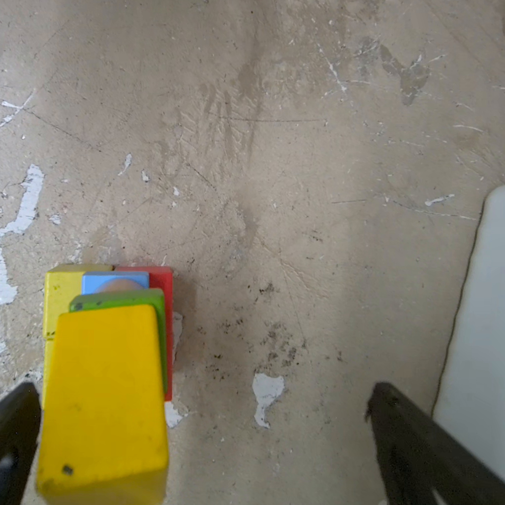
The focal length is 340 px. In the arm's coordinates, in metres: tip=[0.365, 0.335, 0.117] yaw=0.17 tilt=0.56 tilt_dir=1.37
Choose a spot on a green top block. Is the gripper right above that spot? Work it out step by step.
Green top block: pixel (151, 295)
Going straight down, the gripper lands at: (167, 326)
Offset right in the image ~ -0.012 m
Offset up in the image ~ 0.024 m
Image right, in the arm's axes = (cos(yaw), sin(yaw)) = (cos(0.17), sin(0.17)) = (0.986, 0.169)
Image up, in the arm's axes = (-sin(yaw), cos(yaw)) = (-0.169, 0.986)
Move = offset right * image right + offset up * image up = -0.012 * (0.986, 0.169) + 0.024 * (-0.169, 0.986) = (-0.016, 0.022) m
Goal = tip + move = (0.365, 0.335) + (-0.016, 0.022) = (0.349, 0.357) m
Length of the move = sqrt((-0.016)**2 + 0.022**2) = 0.027 m
Lined up (within 0.02 m)? 0.027 >= 0.02, so no
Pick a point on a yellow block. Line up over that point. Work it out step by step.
Yellow block: pixel (104, 451)
Going straight down, the gripper lands at: (167, 326)
Offset right in the image ~ -0.026 m
Offset up in the image ~ -0.003 m
Image right, in the arm's axes = (cos(yaw), sin(yaw)) = (cos(0.17), sin(0.17)) = (0.986, 0.169)
Image up, in the arm's axes = (-sin(yaw), cos(yaw)) = (-0.169, 0.986)
Move = offset right * image right + offset up * image up = -0.026 * (0.986, 0.169) + (-0.003) * (-0.169, 0.986) = (-0.025, -0.007) m
Goal = tip + move = (0.365, 0.335) + (-0.025, -0.007) = (0.340, 0.328) m
Length of the move = sqrt((-0.025)**2 + (-0.007)**2) = 0.026 m
Lined up to begin with (within 0.02 m)? 0.026 >= 0.02, so no
